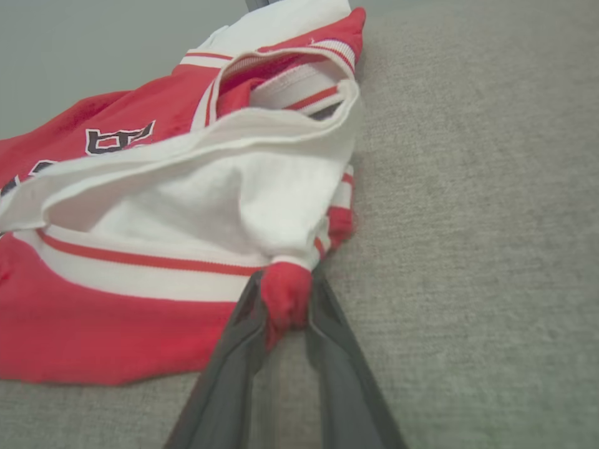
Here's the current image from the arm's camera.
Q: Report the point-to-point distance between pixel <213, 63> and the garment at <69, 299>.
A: 0.192 m
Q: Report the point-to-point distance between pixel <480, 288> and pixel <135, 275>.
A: 0.104 m
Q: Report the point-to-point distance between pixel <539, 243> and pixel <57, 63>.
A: 0.884 m
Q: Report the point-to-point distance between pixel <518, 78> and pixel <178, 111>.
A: 0.185 m
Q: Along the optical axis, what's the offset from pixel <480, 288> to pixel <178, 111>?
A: 0.117 m
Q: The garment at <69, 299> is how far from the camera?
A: 0.101 m
